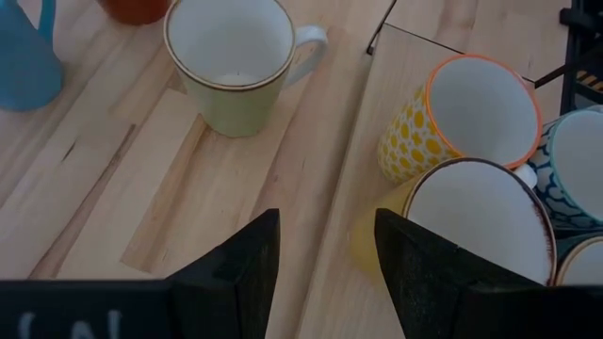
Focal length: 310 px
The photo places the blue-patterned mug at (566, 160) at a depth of 20.9cm.
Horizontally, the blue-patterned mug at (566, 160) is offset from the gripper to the right.
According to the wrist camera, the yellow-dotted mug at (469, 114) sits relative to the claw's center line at 2.1cm up.
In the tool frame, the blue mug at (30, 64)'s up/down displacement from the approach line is 5.4cm up.
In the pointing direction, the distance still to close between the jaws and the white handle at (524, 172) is 8.9cm.
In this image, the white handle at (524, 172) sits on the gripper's right.
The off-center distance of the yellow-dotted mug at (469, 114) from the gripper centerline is 10.6cm to the right.
